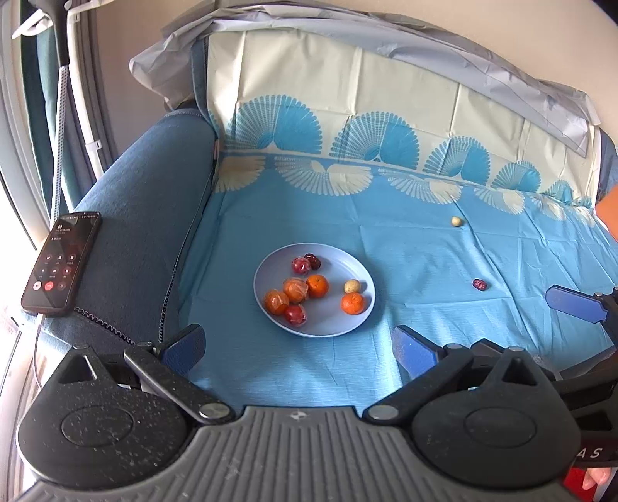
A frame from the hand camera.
Input: How wide is the pale blue plate, so I know how far to open the claw?
A: 3.1 inches
B: 12.0 inches
C: 4.9 inches
D: 7.6 inches
Output: D
Input: what is distance between the pale blue plate near (327, 319) and the black phone near (67, 231)
A: 15.3 inches
B: 22.3 inches
C: 10.5 inches
Output: A
Input: How far away does the black phone sit from the point where this was shot?
A: 22.9 inches
B: 10.9 inches
C: 5.1 inches
Output: B
